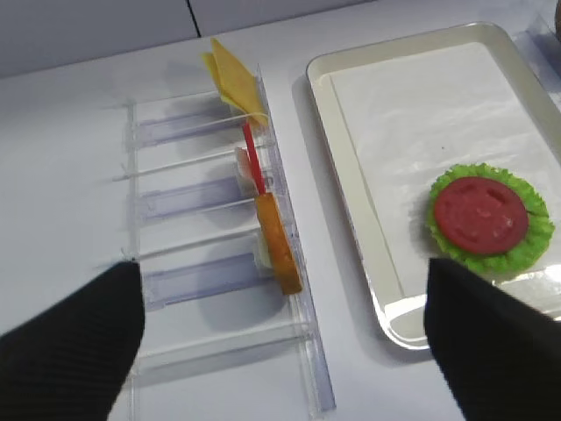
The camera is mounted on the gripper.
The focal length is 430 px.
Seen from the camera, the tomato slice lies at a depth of 41.4 cm.
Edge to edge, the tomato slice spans 8.5 cm.
